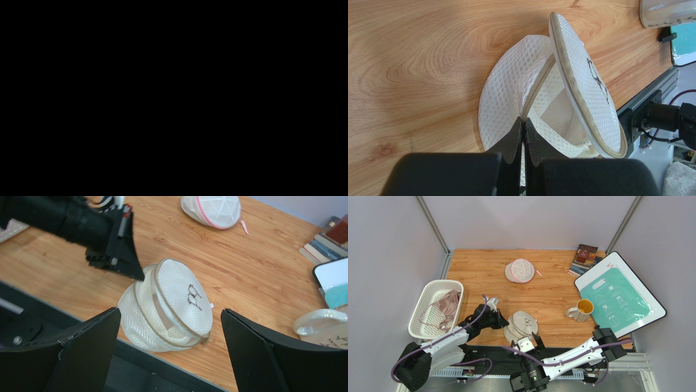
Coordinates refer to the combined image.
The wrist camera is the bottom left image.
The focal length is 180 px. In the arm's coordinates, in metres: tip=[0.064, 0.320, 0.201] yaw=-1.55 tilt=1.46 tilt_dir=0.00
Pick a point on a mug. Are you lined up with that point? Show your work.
Mug: pixel (322, 322)
Spot straight below the gripper: (152, 361)
Offset right in the image ≈ 0.307 m
Offset up in the image ≈ 0.063 m
Image right, in the arm's axes = (cos(yaw), sin(yaw)) = (cos(-1.55), sin(-1.55)) = (0.021, -1.000)
Image up, in the arm's axes = (-sin(yaw), cos(yaw)) = (1.000, 0.021)
Move = offset right · image right + offset up · image up = 0.307 · (0.021, -1.000) + 0.063 · (1.000, 0.021) = (0.069, -0.306) m
New position = tip + move = (0.064, 0.320) + (0.069, -0.306) = (0.133, 0.014) m
Length of the move = √(0.069² + (-0.306)²) = 0.314 m
Lined up (within 0.02 m)? 0.314 ≥ 0.02, so no
